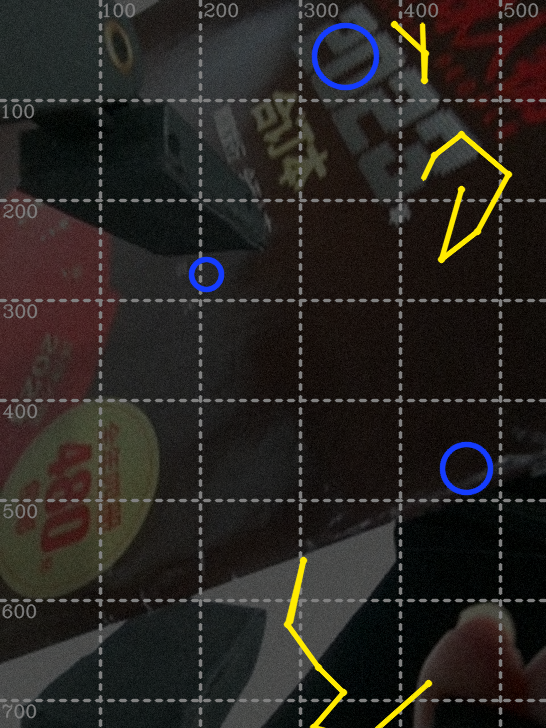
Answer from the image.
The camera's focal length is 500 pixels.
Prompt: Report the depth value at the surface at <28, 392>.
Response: 5 in, roughly.

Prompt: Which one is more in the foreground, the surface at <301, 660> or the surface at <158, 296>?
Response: The closer one is the surface at <158, 296>.

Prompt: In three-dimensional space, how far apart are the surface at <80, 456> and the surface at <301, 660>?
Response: Best guess: 18 in.

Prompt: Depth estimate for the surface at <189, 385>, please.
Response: 5 in.

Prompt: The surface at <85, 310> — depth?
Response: It's 6 in away.

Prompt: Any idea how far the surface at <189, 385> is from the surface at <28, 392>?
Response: 2 in

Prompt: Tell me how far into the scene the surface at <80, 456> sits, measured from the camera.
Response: Estimated at 5 in.

